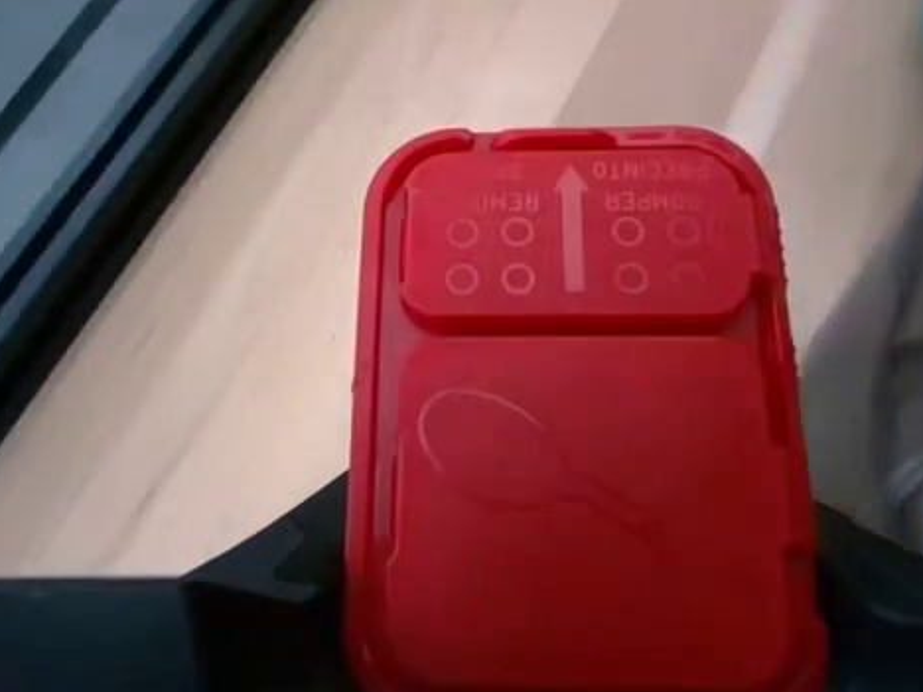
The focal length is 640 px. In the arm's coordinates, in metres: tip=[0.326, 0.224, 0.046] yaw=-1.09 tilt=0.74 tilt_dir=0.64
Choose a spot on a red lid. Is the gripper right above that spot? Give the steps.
Red lid: pixel (582, 503)
Where the gripper would land: (526, 470)
Error right in the image ~ 0.008 m
Error up in the image ~ -0.013 m
Image right, in the arm's axes = (cos(yaw), sin(yaw)) = (cos(-1.09), sin(-1.09)) = (0.462, -0.887)
Image up, in the arm's axes = (-sin(yaw), cos(yaw)) = (0.887, 0.462)
Move = error right * image right + error up * image up = 0.008 * (0.462, -0.887) + (-0.013) * (0.887, 0.462) = (-0.008, -0.013) m
Target = tip + move = (0.326, 0.224) + (-0.008, -0.013) = (0.318, 0.211) m
Length of the move = sqrt((-0.008)**2 + (-0.013)**2) = 0.015 m
Lined up (within 0.02 m)? 0.015 < 0.02, so yes
